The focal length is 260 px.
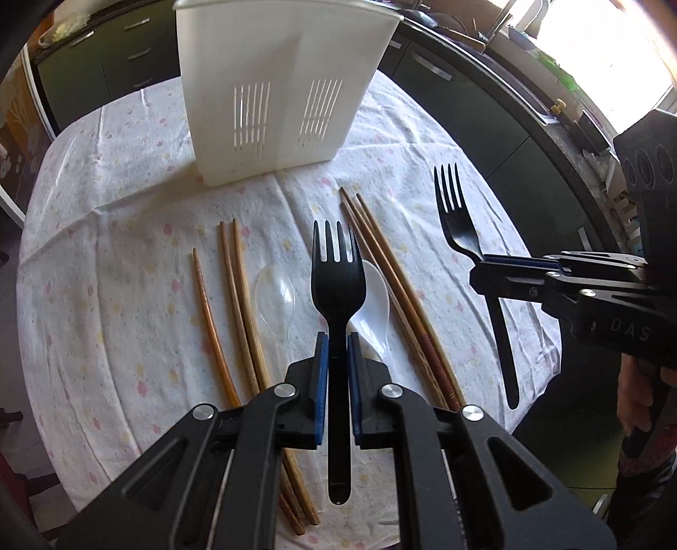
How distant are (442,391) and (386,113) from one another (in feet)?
1.122

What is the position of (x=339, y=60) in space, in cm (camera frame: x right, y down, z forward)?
(0.3, -14.2, 12.7)

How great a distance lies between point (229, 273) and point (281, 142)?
11.1 cm

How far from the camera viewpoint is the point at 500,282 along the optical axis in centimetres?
12.0

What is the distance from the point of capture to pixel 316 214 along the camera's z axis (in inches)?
8.23

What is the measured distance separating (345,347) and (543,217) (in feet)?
2.064

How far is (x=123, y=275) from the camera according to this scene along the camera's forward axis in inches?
5.94

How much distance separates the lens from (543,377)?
22.0 cm

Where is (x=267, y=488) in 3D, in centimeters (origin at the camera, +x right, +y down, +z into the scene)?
(-1.6, 4.8, 4.3)

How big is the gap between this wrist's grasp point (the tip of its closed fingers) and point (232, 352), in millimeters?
75

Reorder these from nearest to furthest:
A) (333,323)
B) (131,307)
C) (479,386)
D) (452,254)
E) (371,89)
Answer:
(333,323) < (131,307) < (479,386) < (452,254) < (371,89)

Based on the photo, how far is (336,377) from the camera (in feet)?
0.358

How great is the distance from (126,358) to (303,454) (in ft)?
0.459

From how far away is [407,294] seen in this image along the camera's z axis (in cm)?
20.7

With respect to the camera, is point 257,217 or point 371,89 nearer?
point 257,217

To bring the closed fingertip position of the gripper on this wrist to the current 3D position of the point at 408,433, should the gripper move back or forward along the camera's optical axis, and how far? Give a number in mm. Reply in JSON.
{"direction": "back", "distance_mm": 71}

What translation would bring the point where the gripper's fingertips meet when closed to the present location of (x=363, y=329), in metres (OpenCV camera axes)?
(0.020, 0.003, 0.056)

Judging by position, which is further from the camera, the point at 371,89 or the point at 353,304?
the point at 371,89

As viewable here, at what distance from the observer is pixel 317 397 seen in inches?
3.07

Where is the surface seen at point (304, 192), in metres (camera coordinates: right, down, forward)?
(-0.027, -0.073, 0.215)

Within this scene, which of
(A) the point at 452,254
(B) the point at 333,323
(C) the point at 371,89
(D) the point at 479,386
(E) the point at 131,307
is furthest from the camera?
(C) the point at 371,89

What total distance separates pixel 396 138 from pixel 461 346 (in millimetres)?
246

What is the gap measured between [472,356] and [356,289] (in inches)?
6.00

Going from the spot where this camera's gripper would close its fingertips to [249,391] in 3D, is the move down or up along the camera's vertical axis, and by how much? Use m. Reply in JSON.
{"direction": "down", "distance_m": 0.040}

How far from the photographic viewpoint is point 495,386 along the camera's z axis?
19.8 centimetres

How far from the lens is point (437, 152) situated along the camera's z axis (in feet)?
0.974

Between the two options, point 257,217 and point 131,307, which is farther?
point 257,217
